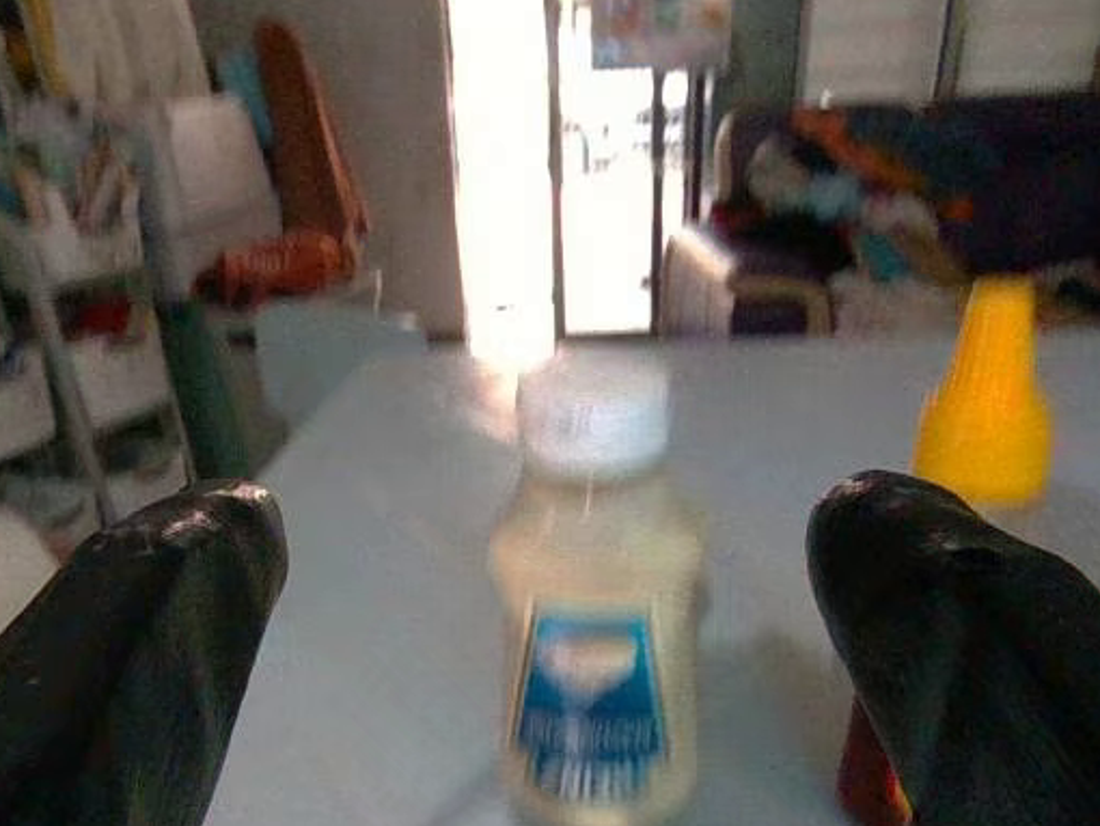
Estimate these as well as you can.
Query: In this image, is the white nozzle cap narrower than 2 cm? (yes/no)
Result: no
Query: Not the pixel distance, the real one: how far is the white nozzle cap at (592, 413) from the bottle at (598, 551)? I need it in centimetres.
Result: around 3.8 cm
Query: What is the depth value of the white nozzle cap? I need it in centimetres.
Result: around 21.6 cm
